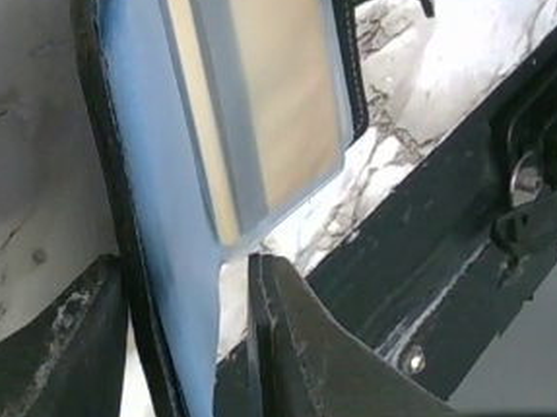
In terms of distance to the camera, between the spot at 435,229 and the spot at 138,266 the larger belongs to the spot at 435,229.
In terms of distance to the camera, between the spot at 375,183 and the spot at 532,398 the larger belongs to the spot at 532,398.
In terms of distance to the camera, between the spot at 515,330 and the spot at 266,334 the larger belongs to the spot at 515,330.
